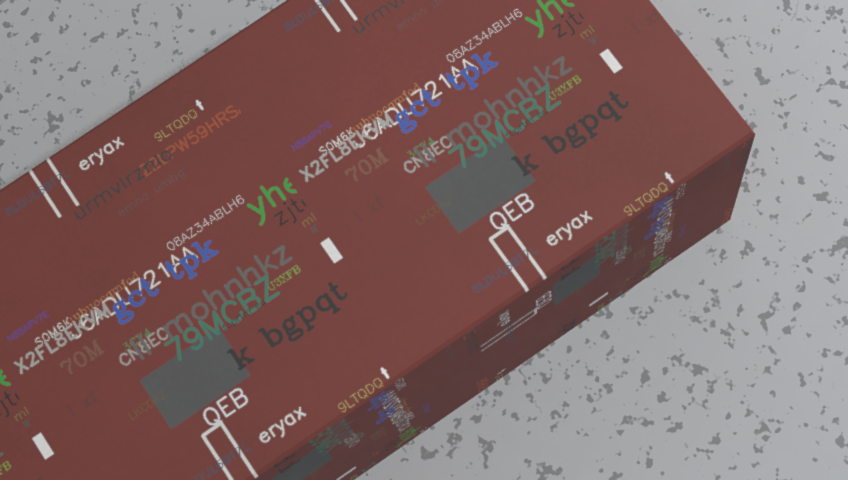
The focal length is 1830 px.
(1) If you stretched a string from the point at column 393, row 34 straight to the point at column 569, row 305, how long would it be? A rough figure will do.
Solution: roughly 7 cm
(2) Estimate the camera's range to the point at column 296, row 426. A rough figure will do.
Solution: roughly 37 cm
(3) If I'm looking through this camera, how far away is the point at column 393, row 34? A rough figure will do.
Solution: roughly 39 cm
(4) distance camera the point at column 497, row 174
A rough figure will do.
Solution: roughly 38 cm
